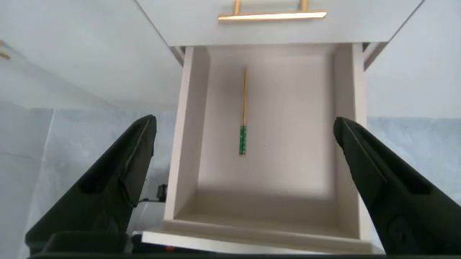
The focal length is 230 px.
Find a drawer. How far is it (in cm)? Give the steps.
Location: (361, 21)
Opposite edges: (153, 23), (403, 23)
Apparent span = 403 - 153 = 250 px
Physical span ≈ 39.5 cm
Depth = focal length × physical span / apparent span = 230 × 39.5 / 250 = 36.3 cm
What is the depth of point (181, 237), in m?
0.42
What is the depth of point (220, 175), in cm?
61.8
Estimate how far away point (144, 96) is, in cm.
74.7
